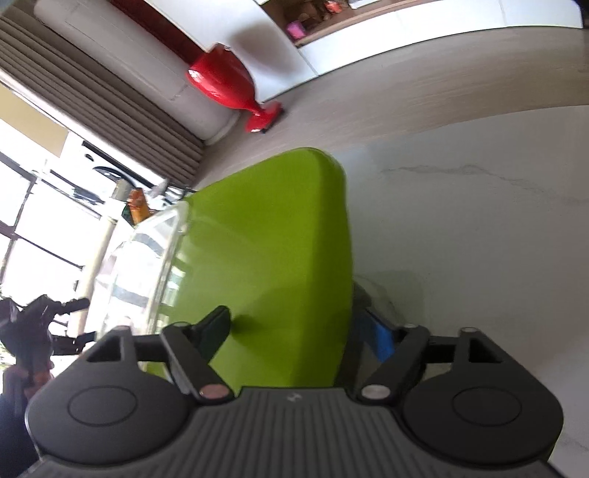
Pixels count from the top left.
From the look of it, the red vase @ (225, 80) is 1.2 meters from the camera.
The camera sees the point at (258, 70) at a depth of 1.4 meters.
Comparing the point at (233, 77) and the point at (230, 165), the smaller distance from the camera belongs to the point at (233, 77).
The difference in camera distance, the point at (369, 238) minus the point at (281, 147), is -1.0 meters.
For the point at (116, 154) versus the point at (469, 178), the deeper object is the point at (116, 154).
